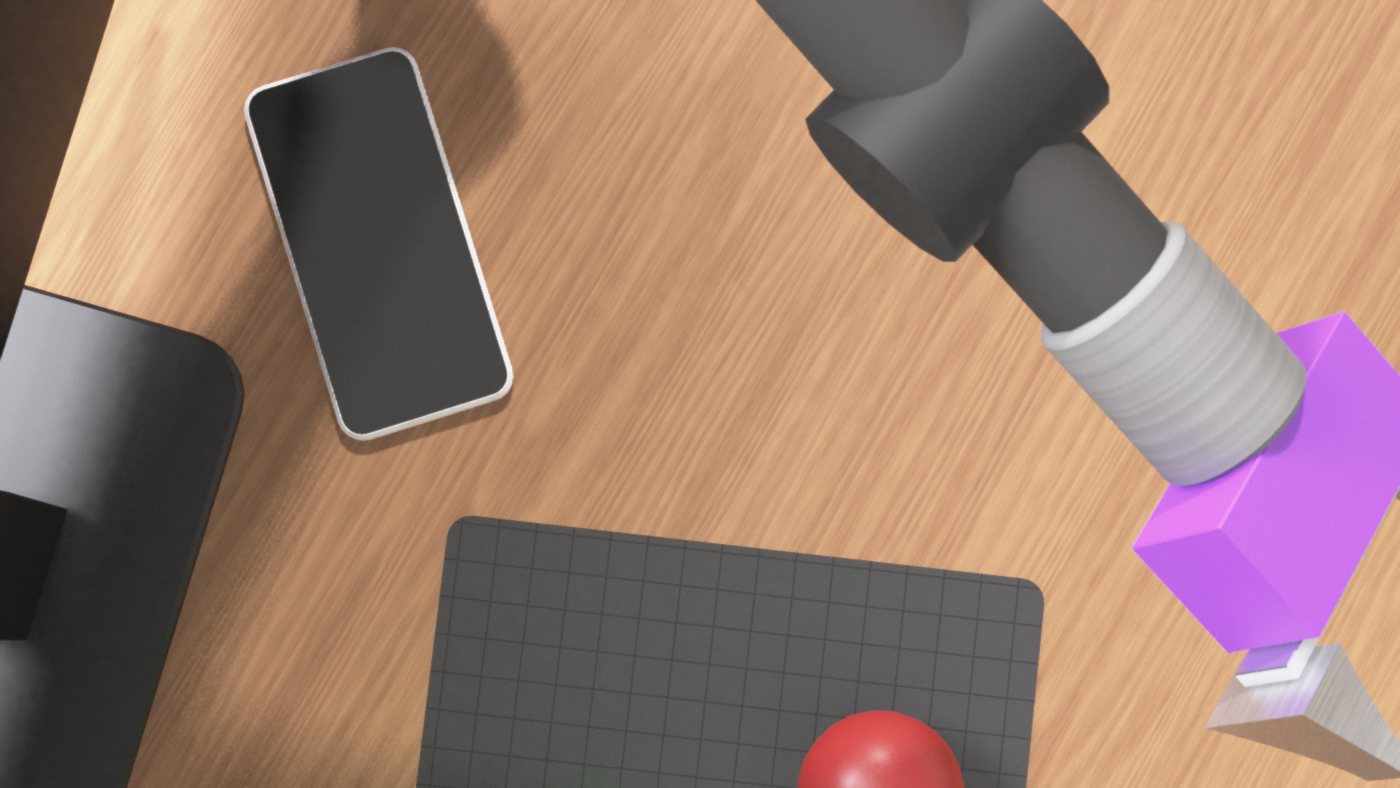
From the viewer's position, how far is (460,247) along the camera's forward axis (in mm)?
1006

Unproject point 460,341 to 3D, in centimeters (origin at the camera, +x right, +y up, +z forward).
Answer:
(-9.8, 2.1, 100.2)

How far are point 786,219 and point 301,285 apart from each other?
0.20 metres

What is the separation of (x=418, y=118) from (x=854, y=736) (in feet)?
1.01

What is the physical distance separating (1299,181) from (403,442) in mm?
387

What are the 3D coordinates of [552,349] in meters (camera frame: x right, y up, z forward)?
(-0.061, 0.018, 1.011)

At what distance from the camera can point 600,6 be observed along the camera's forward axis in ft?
3.36

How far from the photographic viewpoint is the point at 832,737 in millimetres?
954

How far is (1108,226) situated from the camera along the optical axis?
28.28 inches

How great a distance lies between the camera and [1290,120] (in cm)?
102.5

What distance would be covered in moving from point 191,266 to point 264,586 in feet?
0.44

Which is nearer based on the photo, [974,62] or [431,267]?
[974,62]

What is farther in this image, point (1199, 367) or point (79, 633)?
point (79, 633)

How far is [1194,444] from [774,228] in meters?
0.32

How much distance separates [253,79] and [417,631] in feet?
0.78

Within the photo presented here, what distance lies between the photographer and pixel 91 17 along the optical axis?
92.6cm

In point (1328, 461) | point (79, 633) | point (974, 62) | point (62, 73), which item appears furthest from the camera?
point (79, 633)

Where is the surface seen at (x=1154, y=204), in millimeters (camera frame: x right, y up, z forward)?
(189, 79, 1021)

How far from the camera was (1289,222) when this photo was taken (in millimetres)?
1021

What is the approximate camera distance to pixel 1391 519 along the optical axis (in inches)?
39.76

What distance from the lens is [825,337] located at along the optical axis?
1.01 metres

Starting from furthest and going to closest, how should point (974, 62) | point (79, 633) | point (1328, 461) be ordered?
point (79, 633) → point (1328, 461) → point (974, 62)

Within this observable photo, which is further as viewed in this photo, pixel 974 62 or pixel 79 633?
pixel 79 633
